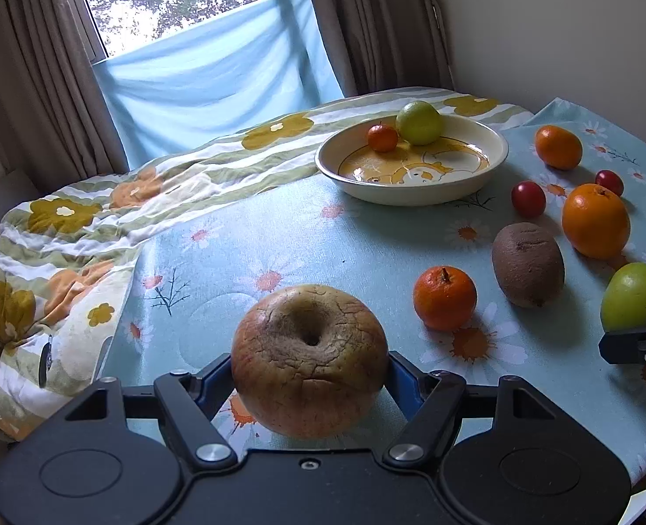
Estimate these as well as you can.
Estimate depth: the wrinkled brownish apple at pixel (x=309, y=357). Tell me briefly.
115mm or so.
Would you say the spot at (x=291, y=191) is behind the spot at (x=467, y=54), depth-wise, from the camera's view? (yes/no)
No
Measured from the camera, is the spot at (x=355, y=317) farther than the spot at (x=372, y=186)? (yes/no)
No
